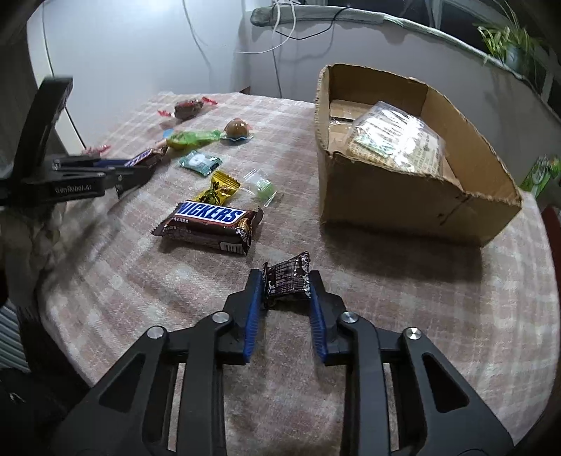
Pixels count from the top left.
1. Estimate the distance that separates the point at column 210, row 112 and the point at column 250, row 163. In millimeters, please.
154
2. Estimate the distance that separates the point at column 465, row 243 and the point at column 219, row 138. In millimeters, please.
272
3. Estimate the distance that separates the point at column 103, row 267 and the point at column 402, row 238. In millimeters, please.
239
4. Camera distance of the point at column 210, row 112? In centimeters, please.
28.0
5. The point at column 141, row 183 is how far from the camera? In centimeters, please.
19.1
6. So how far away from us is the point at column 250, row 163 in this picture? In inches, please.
7.8
